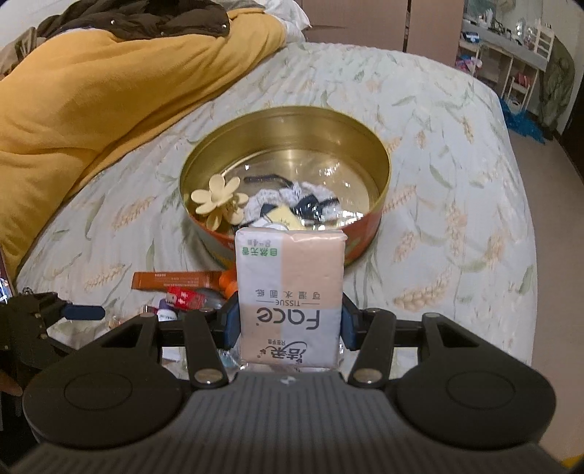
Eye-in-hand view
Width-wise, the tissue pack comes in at 45 millimeters.
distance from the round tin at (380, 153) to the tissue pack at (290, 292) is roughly 270 millimeters
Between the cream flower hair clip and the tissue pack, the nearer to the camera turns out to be the tissue pack.
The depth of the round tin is 318 millimeters.
